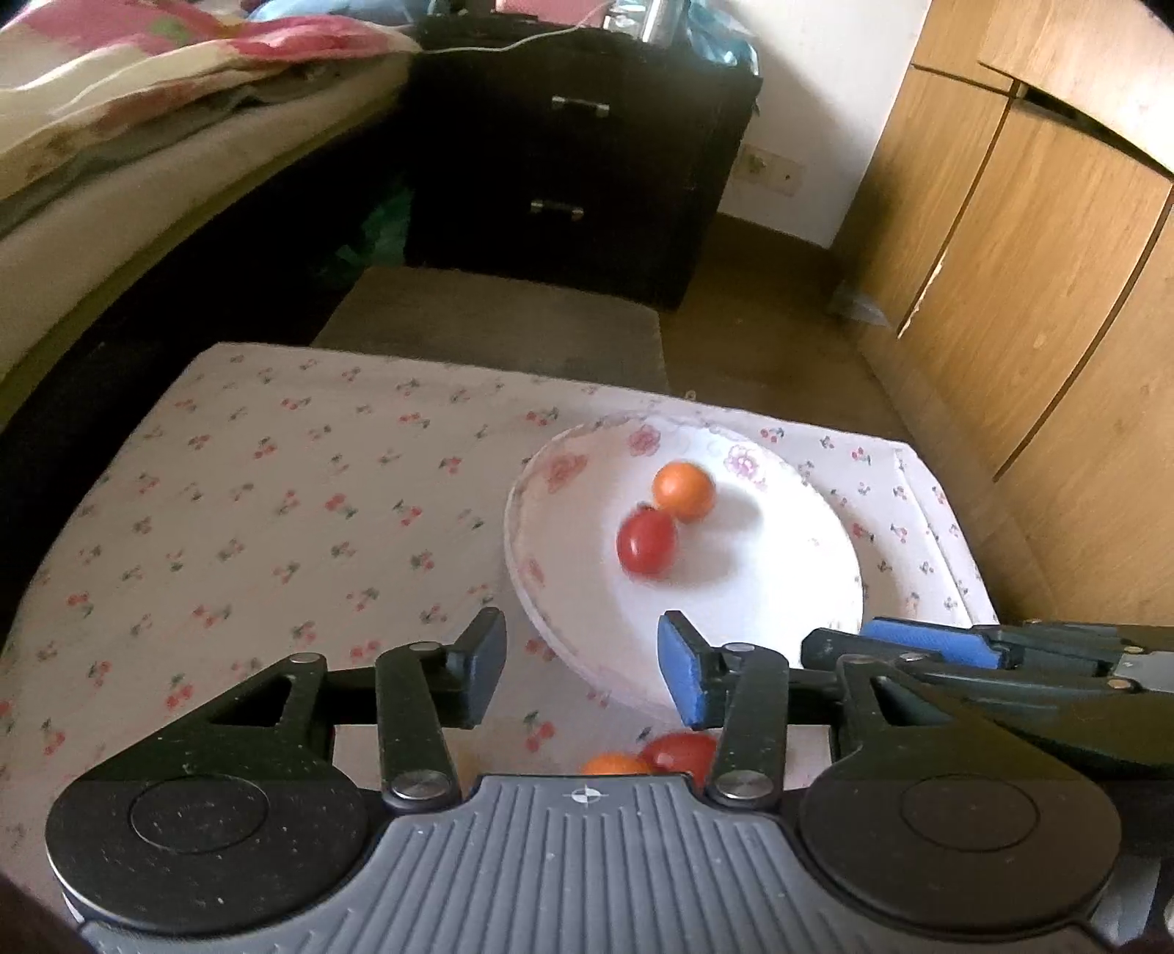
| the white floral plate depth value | 295 mm |
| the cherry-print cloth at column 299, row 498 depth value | 268 mm |
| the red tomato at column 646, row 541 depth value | 264 mm |
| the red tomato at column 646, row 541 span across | 30 mm |
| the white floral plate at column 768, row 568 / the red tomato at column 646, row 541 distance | 82 mm |
